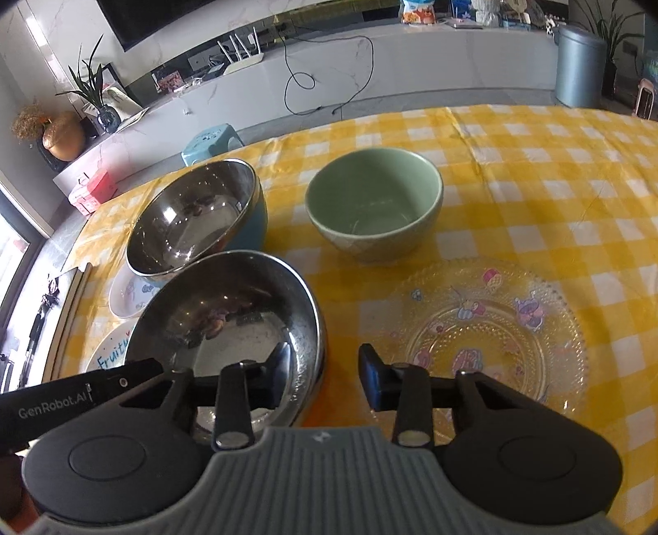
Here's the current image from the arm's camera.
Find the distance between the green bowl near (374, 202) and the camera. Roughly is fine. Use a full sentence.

Relative to the camera, the green bowl near (374, 202) sits at a depth of 10 inches.

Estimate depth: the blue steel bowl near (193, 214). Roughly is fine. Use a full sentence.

From the viewpoint of this photo, the blue steel bowl near (193, 214) is 10 inches away.

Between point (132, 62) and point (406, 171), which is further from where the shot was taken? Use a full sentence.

Of point (406, 171) and point (132, 62), the one farther from the camera is point (132, 62).

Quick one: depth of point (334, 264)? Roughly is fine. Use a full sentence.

The depth of point (334, 264) is 10 inches.

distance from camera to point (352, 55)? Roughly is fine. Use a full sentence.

In this image, the depth of point (352, 55) is roughly 41 inches.

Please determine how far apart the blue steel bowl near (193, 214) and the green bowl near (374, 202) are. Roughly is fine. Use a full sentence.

The actual distance between the blue steel bowl near (193, 214) and the green bowl near (374, 202) is close to 6 inches.

